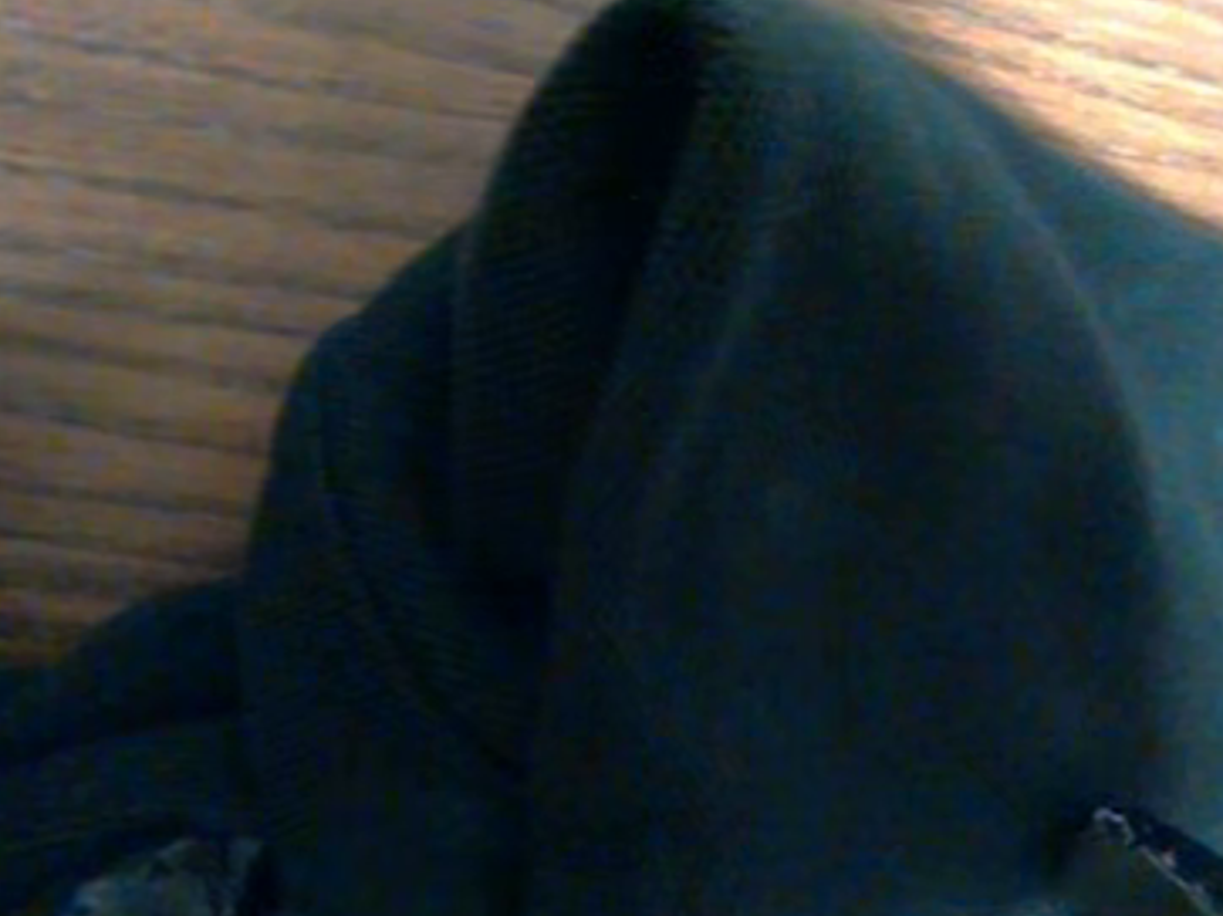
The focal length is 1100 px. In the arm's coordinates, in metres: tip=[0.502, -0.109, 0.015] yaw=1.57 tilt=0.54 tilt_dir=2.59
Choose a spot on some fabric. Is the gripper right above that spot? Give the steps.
Fabric: pixel (869, 512)
Spot straight below the gripper: (639, 869)
Gap right in the image ≈ 0.020 m
Gap up in the image ≈ 0.032 m
Image right, in the arm's axes = (cos(yaw), sin(yaw)) = (cos(1.57), sin(1.57)) = (0.001, 1.000)
Image up, in the arm's axes = (-sin(yaw), cos(yaw)) = (-1.000, 0.001)
Move = gap right * image right + gap up * image up = 0.020 * (0.001, 1.000) + 0.032 * (-1.000, 0.001) = (-0.032, 0.020) m
New position = tip + move = (0.502, -0.109) + (-0.032, 0.020) = (0.470, -0.089) m
Length of the move = sqrt((-0.032)^2 + 0.020^2) = 0.038 m
Lined up (within 0.02 m)? 0.038 >= 0.02, so no
